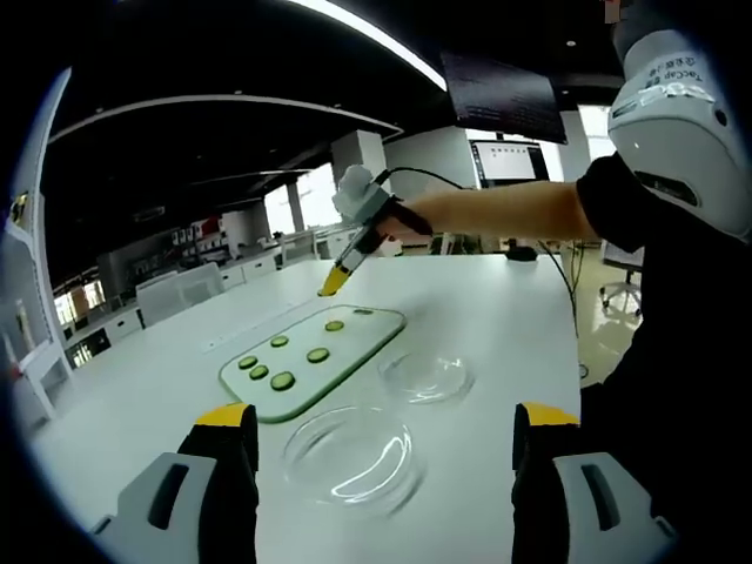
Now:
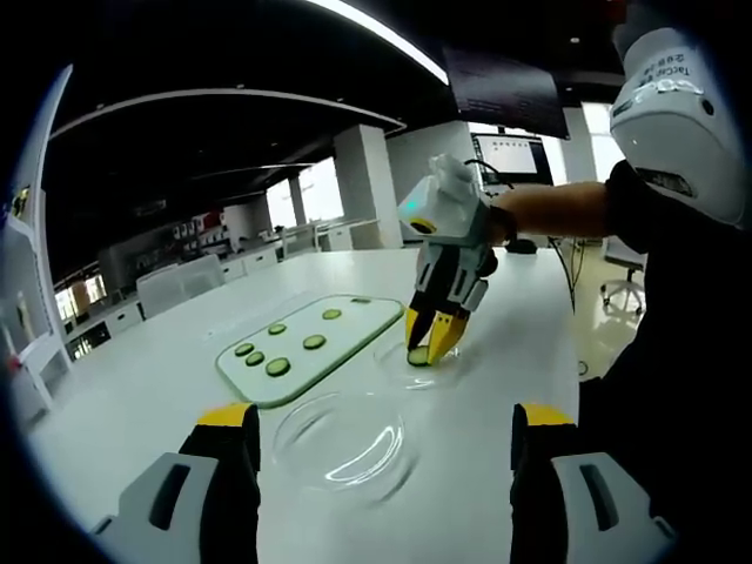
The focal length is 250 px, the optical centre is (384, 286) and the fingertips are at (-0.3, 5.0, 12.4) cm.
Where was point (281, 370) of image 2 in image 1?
[286, 384]
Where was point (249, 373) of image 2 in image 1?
[253, 386]
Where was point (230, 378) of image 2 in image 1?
[235, 392]
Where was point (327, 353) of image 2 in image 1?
[331, 366]
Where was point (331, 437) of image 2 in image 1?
[338, 452]
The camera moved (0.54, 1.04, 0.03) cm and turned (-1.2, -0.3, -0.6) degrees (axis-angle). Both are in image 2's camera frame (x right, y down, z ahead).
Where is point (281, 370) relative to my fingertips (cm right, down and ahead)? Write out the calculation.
Match in image 1: (286, 384)
Lens distortion: too large to triangulate
Estimated depth ≈ 27.2 cm
Right of the camera ≈ -12.5 cm
Down from the camera ≈ 10.2 cm
From the fingertips = (right, down, depth) − fingertips = (-12.5, 10.2, 27.2) − (-0.3, 5.0, 12.4) = (-12.2, 5.2, 14.8) cm
Between the fingers? no
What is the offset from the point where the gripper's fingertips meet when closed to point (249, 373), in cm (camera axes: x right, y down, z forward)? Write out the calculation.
Match in image 1: (253, 386)
Lens distortion: too large to triangulate
Estimated depth ≈ 27.9 cm
Right of the camera ≈ -17.7 cm
Down from the camera ≈ 11.3 cm
From the fingertips = (right, down, depth) − fingertips = (-17.7, 11.3, 27.9) − (-0.3, 5.0, 12.4) = (-17.4, 6.3, 15.5) cm
Between the fingers? no
